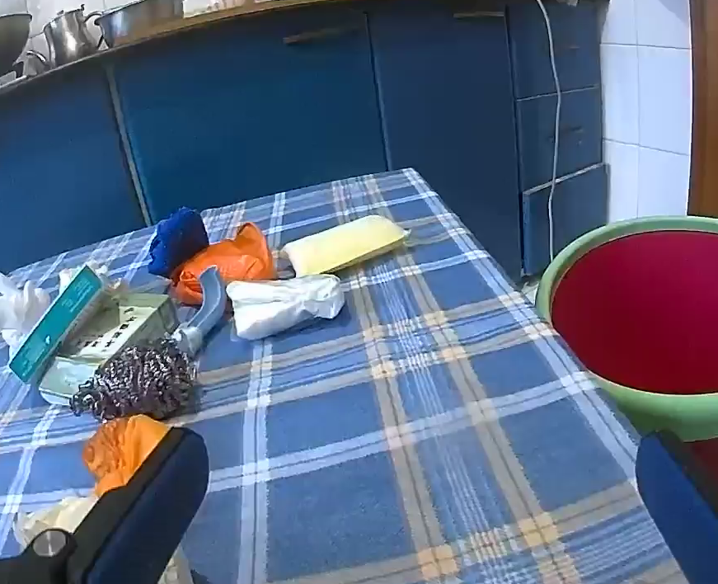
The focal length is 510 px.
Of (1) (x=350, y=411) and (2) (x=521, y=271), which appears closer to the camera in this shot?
(1) (x=350, y=411)

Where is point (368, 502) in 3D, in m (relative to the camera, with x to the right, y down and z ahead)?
(0.002, 0.084, 0.190)

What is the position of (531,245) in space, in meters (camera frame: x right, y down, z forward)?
(0.454, -0.124, 1.282)

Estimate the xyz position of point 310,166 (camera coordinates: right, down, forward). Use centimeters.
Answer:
(-9.0, -22.4, 88.7)

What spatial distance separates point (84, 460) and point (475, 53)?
105.0cm

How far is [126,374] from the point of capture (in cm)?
24.6

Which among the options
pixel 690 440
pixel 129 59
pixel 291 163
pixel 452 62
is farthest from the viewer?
pixel 452 62

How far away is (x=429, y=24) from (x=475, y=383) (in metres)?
0.89

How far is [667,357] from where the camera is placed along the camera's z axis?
1.439ft

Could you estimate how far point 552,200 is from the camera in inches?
50.07

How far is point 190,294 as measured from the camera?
0.36 meters

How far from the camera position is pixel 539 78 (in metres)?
1.11

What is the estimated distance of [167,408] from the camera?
255 mm

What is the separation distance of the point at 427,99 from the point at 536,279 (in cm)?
63.1

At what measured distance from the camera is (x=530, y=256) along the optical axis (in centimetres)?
129.8

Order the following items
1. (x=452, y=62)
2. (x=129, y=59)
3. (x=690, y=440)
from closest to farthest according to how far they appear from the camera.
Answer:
(x=690, y=440)
(x=129, y=59)
(x=452, y=62)

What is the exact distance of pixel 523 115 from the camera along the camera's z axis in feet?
3.67

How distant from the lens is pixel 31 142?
2.038 feet

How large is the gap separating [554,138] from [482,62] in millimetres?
331

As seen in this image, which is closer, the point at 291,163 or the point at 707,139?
the point at 291,163

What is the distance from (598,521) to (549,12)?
1246mm

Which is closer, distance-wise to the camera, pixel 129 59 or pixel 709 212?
pixel 129 59

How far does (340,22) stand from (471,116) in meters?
0.38
